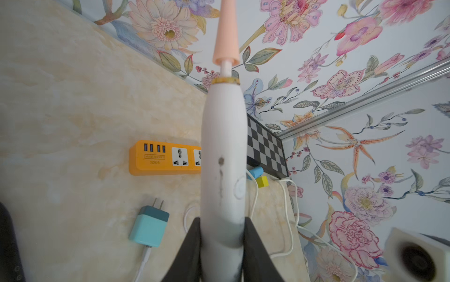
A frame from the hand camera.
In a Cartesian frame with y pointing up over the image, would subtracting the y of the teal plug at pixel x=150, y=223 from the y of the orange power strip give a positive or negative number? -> positive
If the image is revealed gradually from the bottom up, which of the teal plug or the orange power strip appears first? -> the teal plug
